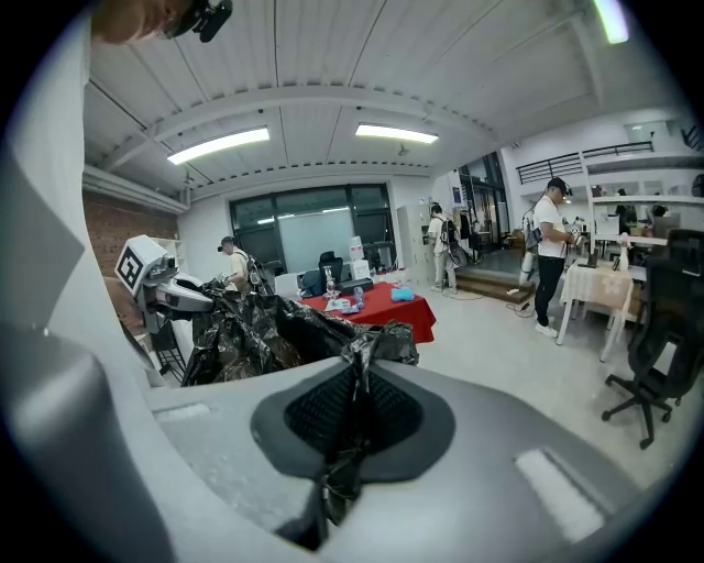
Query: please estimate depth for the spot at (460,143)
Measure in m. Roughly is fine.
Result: Around 2.4 meters
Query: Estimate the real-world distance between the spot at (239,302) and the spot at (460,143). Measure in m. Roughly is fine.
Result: Around 4.2 meters
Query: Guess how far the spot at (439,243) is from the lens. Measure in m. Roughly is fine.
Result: Around 2.9 meters
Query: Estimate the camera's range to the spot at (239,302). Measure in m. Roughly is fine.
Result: Around 0.3 meters
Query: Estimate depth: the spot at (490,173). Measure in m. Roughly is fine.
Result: Around 4.7 meters
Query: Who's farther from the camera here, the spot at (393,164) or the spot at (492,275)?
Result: The spot at (393,164)
